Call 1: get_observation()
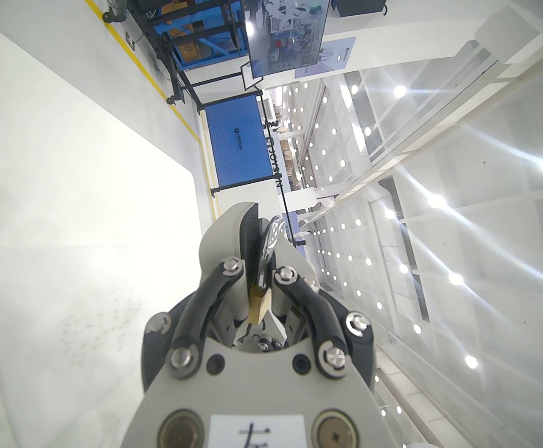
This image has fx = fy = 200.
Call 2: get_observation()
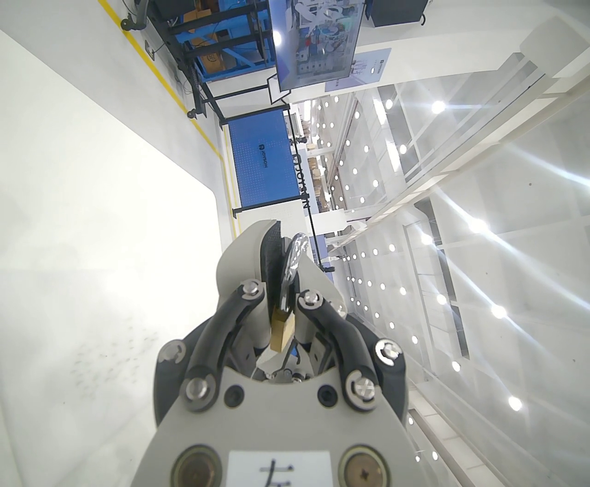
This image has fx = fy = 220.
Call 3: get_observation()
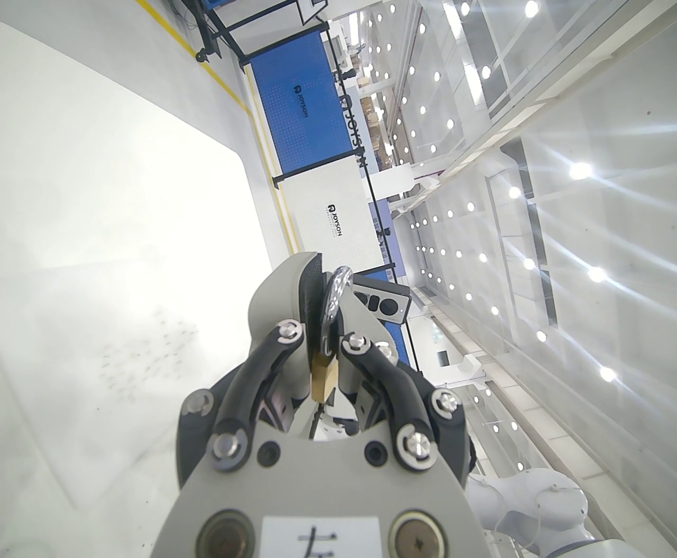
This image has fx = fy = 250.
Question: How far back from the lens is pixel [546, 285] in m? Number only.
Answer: 5.16

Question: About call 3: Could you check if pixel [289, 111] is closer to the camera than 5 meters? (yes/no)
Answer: Yes.

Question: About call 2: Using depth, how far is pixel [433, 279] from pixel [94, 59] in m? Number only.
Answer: 8.23

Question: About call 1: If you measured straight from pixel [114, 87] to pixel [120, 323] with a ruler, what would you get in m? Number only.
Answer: 1.75

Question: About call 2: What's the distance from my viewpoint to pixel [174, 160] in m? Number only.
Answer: 1.84

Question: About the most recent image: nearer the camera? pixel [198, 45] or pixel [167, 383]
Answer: pixel [167, 383]

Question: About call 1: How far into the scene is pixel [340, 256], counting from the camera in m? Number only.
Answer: 9.20

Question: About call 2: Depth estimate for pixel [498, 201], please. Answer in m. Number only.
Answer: 4.98

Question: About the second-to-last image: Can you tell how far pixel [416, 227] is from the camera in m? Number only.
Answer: 7.04

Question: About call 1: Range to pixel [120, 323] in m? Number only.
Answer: 0.30

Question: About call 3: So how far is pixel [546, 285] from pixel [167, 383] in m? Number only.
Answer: 6.82

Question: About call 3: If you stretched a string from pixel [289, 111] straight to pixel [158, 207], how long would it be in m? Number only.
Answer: 3.21

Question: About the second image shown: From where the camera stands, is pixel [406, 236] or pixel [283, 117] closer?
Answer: pixel [283, 117]

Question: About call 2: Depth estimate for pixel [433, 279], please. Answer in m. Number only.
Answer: 6.73

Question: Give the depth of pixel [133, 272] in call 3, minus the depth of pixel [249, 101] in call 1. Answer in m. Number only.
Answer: -3.04

